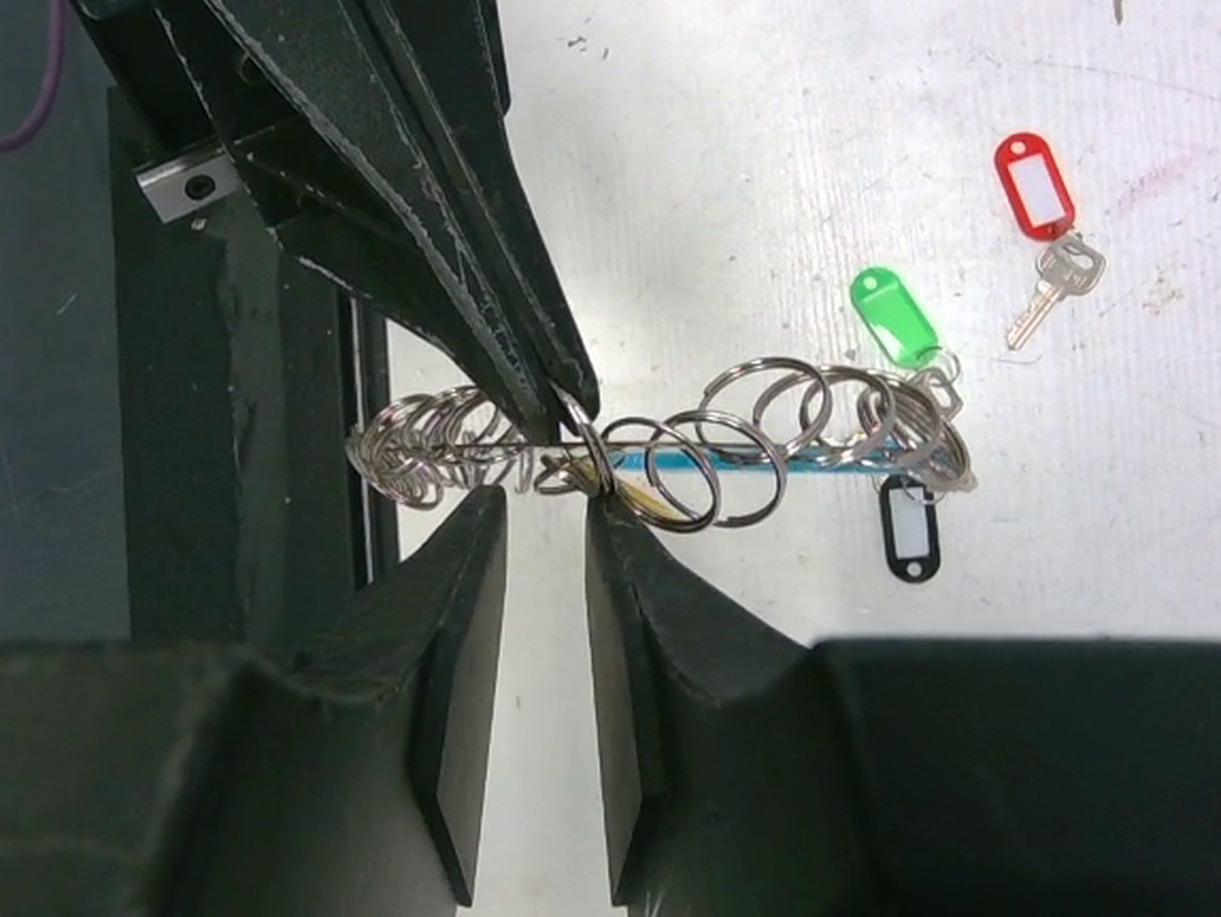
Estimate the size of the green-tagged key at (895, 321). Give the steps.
Actual size ~ 4.9 cm
Endpoints: (862, 271), (924, 363)
Apparent size = sqrt((924 - 862)**2 + (363 - 271)**2) = 111 px
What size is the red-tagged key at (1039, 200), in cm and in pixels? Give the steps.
Actual size ~ 4.9 cm
Endpoints: (1013, 135), (1055, 237)
Apparent size = sqrt((1055 - 1013)**2 + (237 - 135)**2) = 110 px
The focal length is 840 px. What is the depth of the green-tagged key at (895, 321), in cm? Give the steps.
Distance from the camera = focal length * actual size / apparent size = 840 * 4.9 / 111 = 37.1 cm
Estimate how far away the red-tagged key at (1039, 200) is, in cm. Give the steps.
Distance from the camera = focal length * actual size / apparent size = 840 * 4.9 / 110 = 37.4 cm
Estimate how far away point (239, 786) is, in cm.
3.5
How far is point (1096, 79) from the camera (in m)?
0.357
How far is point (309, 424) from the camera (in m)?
0.433
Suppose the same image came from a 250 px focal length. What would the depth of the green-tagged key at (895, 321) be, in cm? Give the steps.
Distance from the camera = focal length * actual size / apparent size = 250 * 4.9 / 111 = 11.0 cm
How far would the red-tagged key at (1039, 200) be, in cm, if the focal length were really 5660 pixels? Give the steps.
Distance from the camera = focal length * actual size / apparent size = 5660 * 4.9 / 110 = 252.1 cm
